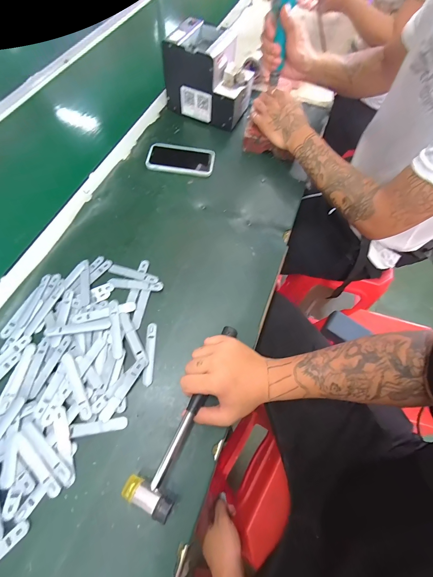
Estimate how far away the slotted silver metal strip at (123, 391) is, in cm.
38.0
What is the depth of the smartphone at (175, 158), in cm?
58.8
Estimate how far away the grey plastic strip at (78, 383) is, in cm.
37.3
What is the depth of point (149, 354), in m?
0.41
